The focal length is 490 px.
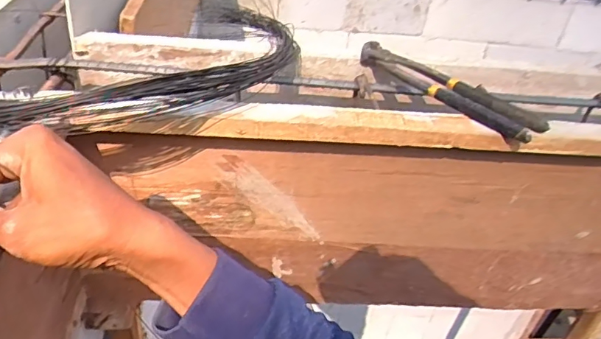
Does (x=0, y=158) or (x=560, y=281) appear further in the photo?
(x=560, y=281)

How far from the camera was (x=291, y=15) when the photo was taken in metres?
1.817

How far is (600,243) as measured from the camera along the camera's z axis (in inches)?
26.14

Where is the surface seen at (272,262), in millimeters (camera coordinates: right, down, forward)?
(-35, 115, 609)

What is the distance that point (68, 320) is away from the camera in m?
0.558

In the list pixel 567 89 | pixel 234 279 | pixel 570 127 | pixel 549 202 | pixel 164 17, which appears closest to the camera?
pixel 234 279

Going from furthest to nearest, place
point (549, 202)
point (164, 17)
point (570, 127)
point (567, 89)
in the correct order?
point (164, 17)
point (567, 89)
point (549, 202)
point (570, 127)

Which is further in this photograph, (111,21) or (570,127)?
(111,21)

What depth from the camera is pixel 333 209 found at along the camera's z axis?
0.572 meters

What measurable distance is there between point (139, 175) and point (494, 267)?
0.463 metres

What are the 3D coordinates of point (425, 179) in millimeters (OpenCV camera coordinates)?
(139, 11, 552)

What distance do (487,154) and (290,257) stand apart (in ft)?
0.845

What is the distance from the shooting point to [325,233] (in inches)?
23.08

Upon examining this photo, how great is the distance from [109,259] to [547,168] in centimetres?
47.8

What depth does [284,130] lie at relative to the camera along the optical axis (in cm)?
46.3

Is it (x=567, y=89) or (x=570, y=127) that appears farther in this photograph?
(x=567, y=89)

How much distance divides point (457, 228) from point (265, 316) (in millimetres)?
344

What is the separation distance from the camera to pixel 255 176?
53.0 centimetres

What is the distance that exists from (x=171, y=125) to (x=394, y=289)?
0.378 meters

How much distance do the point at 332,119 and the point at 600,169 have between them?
1.132 ft

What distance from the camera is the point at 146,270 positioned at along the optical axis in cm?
31.8

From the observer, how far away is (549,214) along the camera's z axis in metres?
0.610

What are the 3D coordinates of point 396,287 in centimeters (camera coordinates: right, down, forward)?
(12.8, 15.8, 65.9)
